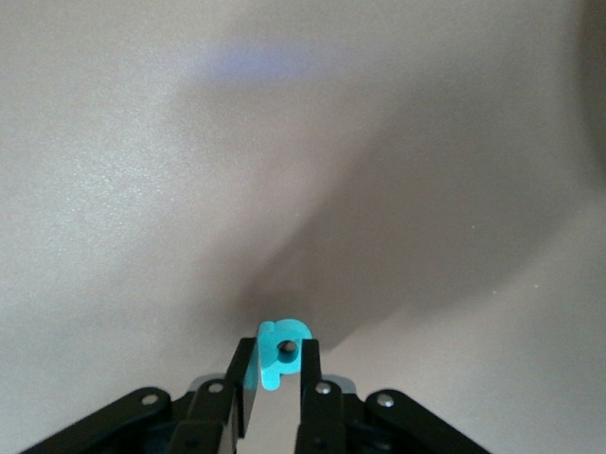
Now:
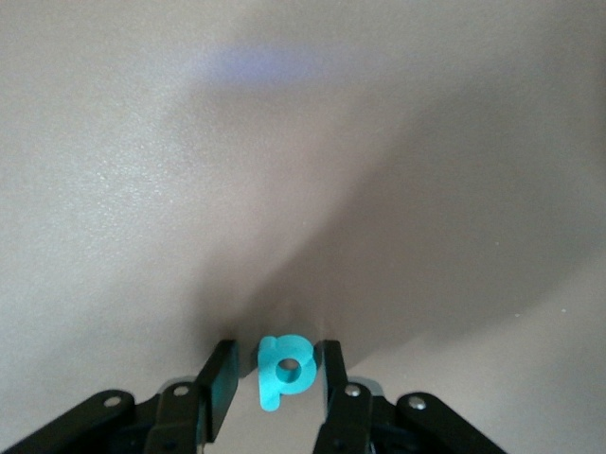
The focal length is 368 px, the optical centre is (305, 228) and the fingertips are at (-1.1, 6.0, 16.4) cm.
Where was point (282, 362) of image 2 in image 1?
[281, 344]
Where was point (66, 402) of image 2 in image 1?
[82, 391]
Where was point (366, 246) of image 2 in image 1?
[352, 234]
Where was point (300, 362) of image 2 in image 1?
[297, 344]
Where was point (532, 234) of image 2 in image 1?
[504, 216]
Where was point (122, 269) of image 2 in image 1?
[128, 264]
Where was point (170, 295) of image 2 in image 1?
[174, 287]
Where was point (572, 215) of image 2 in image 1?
[539, 198]
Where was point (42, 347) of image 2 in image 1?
[55, 340]
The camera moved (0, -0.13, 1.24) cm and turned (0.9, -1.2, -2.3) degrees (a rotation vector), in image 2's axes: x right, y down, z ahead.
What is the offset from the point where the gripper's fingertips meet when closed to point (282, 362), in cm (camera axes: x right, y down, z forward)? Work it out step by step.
Match in image 1: (281, 344)
Lens distortion: small
Corrected for the turn = (281, 344) rotated by (-0.9, 1.2, 2.3) degrees = (284, 349)
Parallax in y = 349 − 362 = -13 px
Pixels from centre = 349 − 228 = 121 px
Depth = (focal length × move down − pixels from centre × move ahead) ÷ parallax = (368 × (-0.13) − 121 × 1.24) ÷ (-13) = (-47.84 − 150.04) ÷ (-13) = -197.88 ÷ (-13) = 15.2 cm
Right of the camera = (x − centre x) × depth ÷ focal length = (282 − 305) × 15.2 ÷ 368 = -0.9 cm
Down from the camera = (y − centre y) × depth ÷ focal length = (362 − 228) × 15.2 ÷ 368 = 5.5 cm
Offset = (right, down, depth) − fingertips = (-0.9, 5.5, 15.2) − (-1.1, 6.0, 16.4) = (0.2, -0.5, -1.2) cm
Between the fingers? yes
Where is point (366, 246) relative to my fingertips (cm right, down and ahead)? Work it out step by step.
Match in image 1: (352, 234)
Lens distortion: small
Corrected for the turn = (352, 234) rotated by (-0.9, 1.2, 2.3) degrees = (359, 242)
Parallax in x = 359 − 366 = -7 px, too small to triangulate
Depth ≈ 14.7 cm
Right of the camera = (x − centre x) × depth ÷ focal length = (366 − 305) × 14.7 ÷ 368 = 2.4 cm
Down from the camera = (y − centre y) × depth ÷ focal length = (246 − 228) × 14.7 ÷ 368 = 0.7 cm
Offset = (right, down, depth) − fingertips = (2.4, 0.7, 14.7) − (-1.1, 6.0, 16.4) = (3.5, -5.3, -1.7) cm
Between the fingers? no
